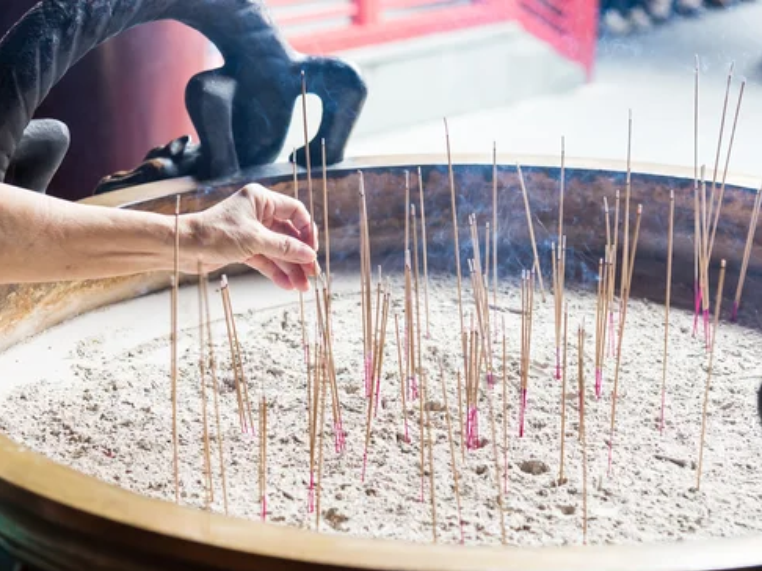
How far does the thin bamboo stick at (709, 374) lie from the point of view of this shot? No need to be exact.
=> 6ft
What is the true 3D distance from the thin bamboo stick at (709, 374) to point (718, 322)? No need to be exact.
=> 1ft
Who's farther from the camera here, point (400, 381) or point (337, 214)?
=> Point (337, 214)
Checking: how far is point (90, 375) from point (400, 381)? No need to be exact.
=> 1ft
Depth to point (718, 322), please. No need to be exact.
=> 7ft
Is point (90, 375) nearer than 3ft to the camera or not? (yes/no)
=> No
